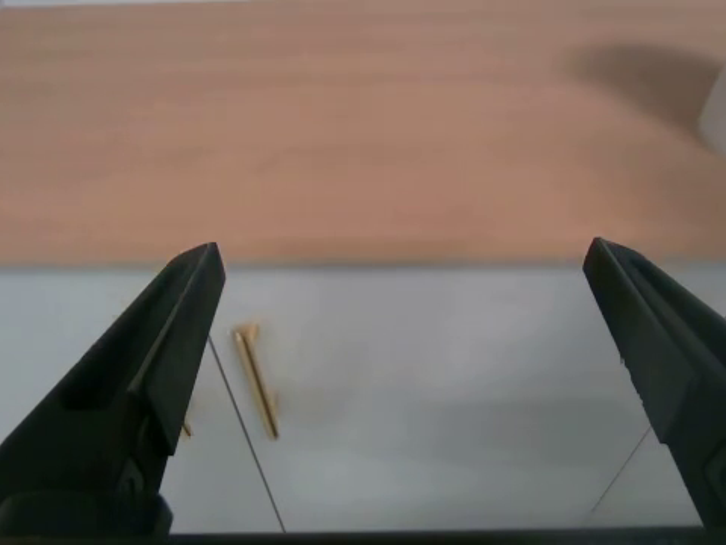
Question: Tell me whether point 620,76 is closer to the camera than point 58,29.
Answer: yes

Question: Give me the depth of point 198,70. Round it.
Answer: 21 inches

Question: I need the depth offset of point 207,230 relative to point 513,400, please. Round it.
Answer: -5 inches

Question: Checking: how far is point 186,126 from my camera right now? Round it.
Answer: 17 inches

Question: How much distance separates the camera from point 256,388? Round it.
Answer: 16 inches

